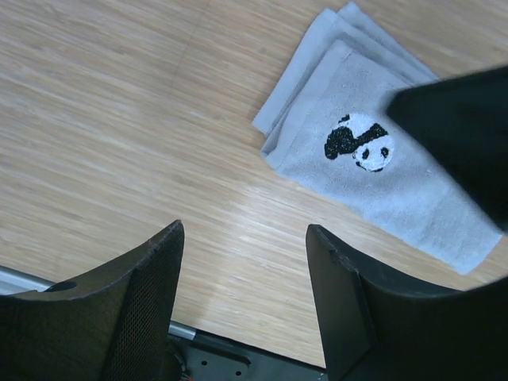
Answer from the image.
(1) Align with the towel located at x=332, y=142: left or right?
Solution: right
(2) Looking at the image, how far left or right of the fingertips is the stitched panda?
Solution: right 0.097 m
(3) How far is the towel in front of your fingers, counting only the direction they point?
Solution: 0.129 m
(4) how far do I still have to push forward to be even with the stitched panda
Solution: 0.132 m
